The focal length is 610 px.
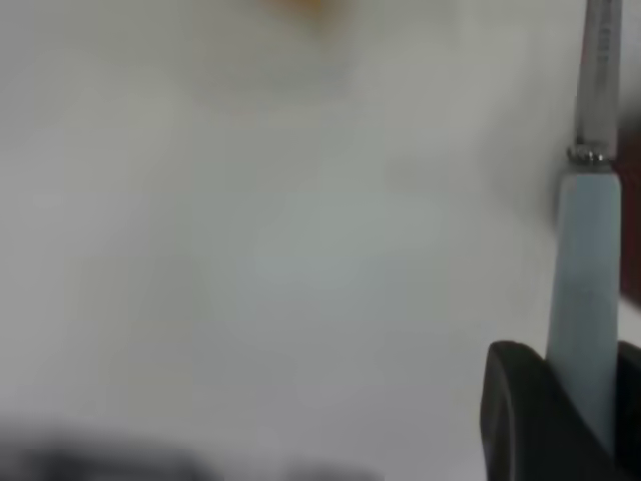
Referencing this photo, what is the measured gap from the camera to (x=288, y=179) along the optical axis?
0.911 ft

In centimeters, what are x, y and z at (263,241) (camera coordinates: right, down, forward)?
(-3.0, -0.3, 29.3)

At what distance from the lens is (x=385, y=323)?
1.125 ft

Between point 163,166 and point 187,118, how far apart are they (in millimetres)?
24

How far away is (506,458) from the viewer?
0.380ft

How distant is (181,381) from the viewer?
13.05 inches

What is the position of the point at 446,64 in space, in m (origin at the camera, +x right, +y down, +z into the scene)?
(0.051, -0.079, 0.266)

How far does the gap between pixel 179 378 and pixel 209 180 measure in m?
0.12

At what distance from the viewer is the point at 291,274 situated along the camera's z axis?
30.8 centimetres

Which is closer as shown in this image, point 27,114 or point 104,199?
point 27,114

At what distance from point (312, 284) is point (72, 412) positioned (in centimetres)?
14.4

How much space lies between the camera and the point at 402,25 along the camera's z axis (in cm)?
25.2

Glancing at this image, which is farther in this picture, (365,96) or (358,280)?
(358,280)

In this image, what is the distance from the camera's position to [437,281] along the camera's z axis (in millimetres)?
334

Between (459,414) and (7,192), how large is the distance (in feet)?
0.97

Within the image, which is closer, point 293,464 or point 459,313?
point 459,313

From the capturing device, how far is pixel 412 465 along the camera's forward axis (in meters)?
0.42

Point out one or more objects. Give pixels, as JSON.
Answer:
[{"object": "blue spoon", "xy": [583, 261]}]
